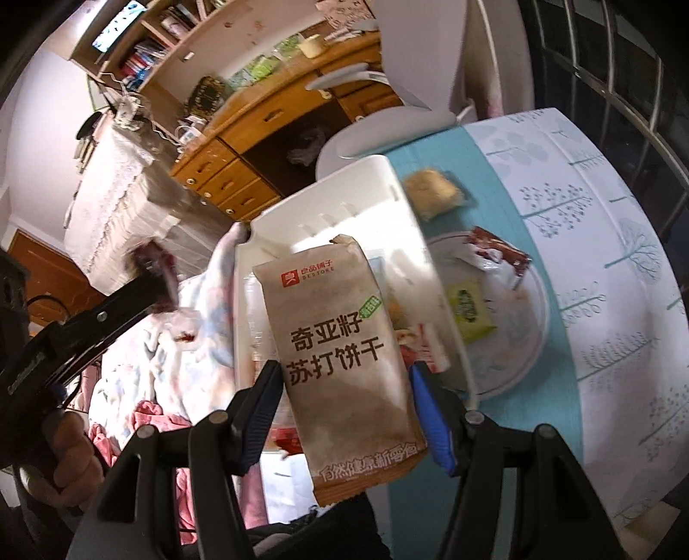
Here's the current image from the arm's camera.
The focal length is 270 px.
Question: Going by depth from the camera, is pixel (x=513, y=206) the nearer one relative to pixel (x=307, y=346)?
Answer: No.

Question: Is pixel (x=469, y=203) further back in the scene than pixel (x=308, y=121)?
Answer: No.

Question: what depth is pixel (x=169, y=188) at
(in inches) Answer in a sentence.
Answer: It's about 41.6 in away.

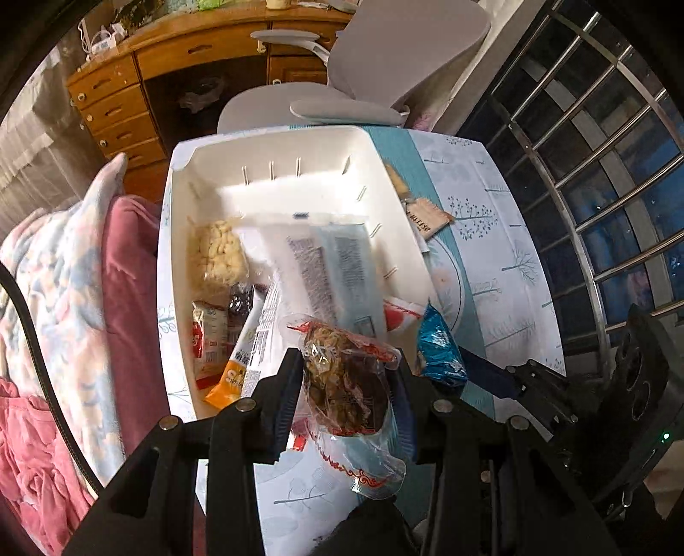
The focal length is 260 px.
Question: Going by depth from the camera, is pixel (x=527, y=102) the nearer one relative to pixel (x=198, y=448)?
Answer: No.

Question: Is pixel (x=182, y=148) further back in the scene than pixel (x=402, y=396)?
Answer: Yes.

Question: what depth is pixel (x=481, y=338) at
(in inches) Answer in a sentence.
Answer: It's about 13.7 in away.

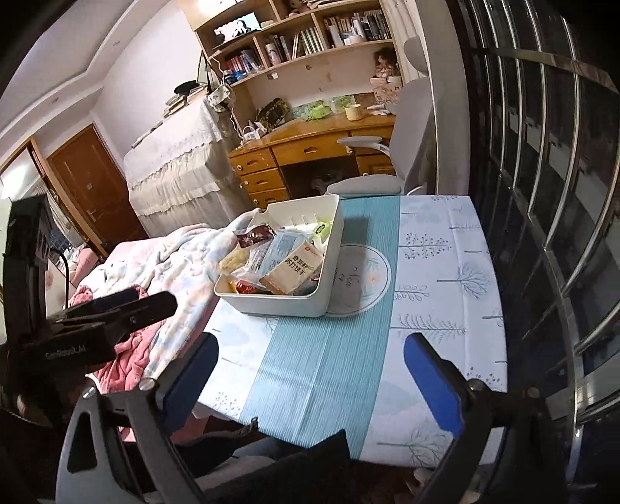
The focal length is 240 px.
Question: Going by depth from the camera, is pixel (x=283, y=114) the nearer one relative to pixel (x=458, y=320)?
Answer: No.

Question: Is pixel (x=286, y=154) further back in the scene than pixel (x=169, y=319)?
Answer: Yes.

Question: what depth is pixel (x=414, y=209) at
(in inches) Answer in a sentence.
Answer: It's about 23.6 in away.

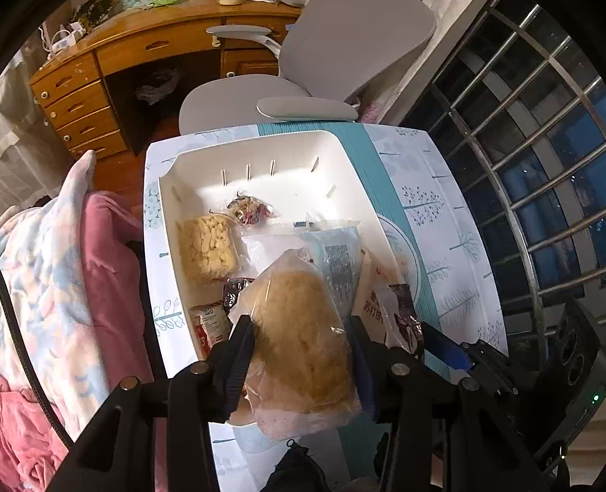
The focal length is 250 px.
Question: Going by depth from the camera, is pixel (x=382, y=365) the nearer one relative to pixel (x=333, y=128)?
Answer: Yes.

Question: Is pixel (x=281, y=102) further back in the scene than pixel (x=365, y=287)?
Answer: Yes.

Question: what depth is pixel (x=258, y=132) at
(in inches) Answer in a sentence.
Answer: It's about 16.1 in away.

